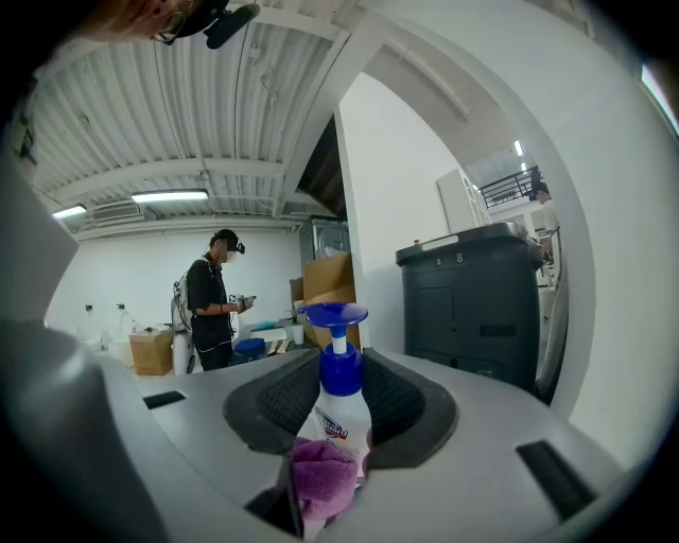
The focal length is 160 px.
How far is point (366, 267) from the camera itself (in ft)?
2.78

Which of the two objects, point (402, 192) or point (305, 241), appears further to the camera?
point (305, 241)

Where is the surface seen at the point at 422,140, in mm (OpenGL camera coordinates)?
(1037, 1658, -1558)

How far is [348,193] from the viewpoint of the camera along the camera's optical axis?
0.92 metres

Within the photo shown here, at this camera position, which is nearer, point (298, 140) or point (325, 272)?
point (325, 272)

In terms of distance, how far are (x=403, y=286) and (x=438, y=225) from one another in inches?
38.04

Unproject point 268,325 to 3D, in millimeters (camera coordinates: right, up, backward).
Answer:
(-703, -523, -1466)

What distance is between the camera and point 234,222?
8.825 feet

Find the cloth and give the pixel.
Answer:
(325, 471)

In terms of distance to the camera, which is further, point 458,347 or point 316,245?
point 316,245

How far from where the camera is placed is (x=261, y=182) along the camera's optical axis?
222.6 centimetres

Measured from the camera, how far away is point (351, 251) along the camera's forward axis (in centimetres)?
92.2

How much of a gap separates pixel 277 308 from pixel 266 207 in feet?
6.63

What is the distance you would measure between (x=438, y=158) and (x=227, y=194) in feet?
10.66

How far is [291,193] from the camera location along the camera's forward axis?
228.9 cm

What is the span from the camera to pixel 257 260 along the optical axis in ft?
10.08

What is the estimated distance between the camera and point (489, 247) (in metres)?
0.39

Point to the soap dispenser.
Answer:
[341,408]

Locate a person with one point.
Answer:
(215, 301)

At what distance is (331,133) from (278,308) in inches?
120.57
